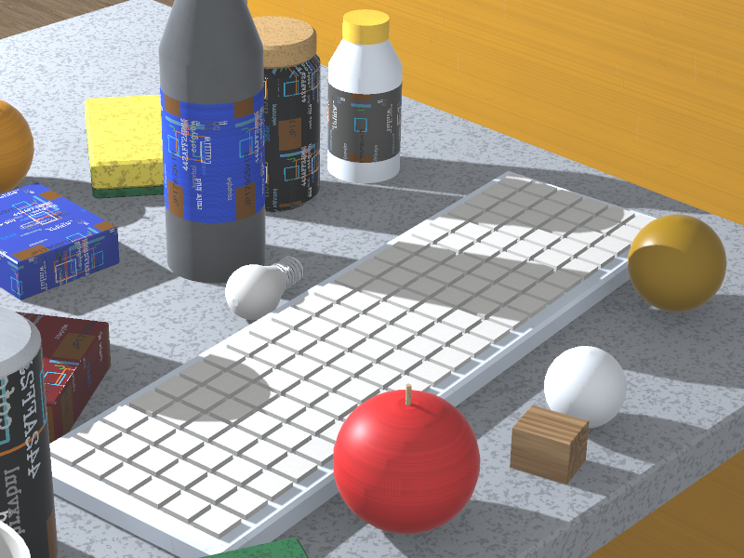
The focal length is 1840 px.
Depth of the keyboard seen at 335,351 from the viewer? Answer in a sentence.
It's roughly 997 mm from the lens.
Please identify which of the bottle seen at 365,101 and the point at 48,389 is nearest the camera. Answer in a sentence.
That's the point at 48,389.
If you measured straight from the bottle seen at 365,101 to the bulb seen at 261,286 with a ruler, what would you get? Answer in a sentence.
My estimate is 204 mm.
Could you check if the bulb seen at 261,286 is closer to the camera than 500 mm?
No.
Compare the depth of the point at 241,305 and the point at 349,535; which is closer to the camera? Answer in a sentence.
It looks like the point at 349,535 is nearer.
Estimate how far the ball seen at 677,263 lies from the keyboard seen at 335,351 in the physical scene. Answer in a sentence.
I get 203 mm.
